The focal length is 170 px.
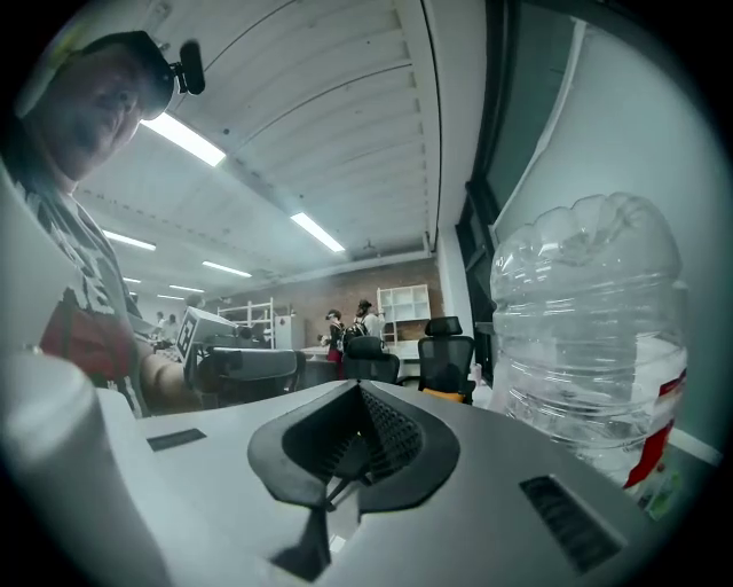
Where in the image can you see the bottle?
(590, 334)

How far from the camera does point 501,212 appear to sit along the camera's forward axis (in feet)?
3.79

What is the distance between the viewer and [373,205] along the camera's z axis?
2.33 m

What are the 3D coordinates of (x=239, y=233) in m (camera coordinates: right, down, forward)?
(-2.107, -1.026, 2.442)

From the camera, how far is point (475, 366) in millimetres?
1729

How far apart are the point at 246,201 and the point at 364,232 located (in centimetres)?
193.9

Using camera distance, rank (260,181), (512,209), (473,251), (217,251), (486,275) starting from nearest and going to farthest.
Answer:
(512,209)
(260,181)
(486,275)
(473,251)
(217,251)

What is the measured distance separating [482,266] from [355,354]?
1820 millimetres

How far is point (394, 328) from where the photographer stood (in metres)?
3.38

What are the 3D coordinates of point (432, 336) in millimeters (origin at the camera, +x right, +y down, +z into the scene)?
(630, 397, 1551)

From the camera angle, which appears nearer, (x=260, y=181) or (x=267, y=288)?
(x=260, y=181)

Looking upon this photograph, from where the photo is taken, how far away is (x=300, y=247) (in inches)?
126.54

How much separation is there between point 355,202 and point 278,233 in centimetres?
141.0

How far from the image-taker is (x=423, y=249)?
11.925 ft

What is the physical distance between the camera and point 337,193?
200.1 cm

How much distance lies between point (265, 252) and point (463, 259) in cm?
367.0

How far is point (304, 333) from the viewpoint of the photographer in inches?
154.90

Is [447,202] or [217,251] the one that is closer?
[447,202]
